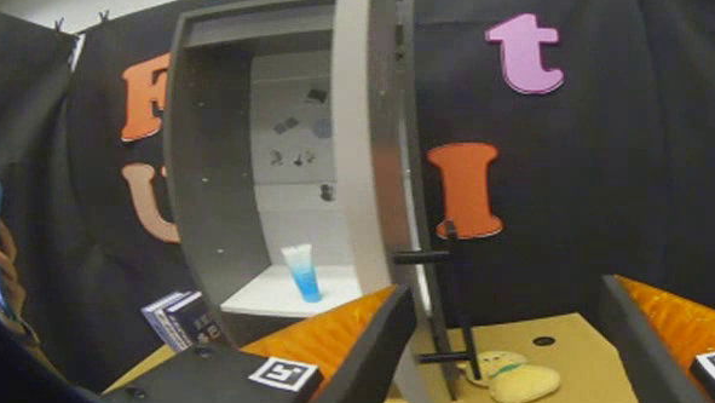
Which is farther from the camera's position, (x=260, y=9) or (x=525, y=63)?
(x=525, y=63)

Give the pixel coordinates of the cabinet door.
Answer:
(364, 102)

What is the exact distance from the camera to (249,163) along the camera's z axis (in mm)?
874

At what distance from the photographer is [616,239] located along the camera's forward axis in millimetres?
873

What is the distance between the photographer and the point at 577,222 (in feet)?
2.913

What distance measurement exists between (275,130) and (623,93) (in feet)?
2.867

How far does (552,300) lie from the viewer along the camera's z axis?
94.2 cm

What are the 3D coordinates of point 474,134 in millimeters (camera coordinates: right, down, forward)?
(275, -181, 898)

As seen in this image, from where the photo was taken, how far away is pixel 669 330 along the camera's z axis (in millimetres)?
85

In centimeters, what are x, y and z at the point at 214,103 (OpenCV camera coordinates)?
(-29.2, -19.9, 72.2)

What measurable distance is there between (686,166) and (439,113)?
680 mm

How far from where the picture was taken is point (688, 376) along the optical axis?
0.060 m

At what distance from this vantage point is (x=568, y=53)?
2.704 feet

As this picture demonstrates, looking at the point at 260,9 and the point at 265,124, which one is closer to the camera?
the point at 260,9

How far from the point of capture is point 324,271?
87.1cm

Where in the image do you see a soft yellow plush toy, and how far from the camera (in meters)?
[519, 381], 0.612 meters

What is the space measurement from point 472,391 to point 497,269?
1.321 ft

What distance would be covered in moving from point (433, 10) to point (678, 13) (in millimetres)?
669
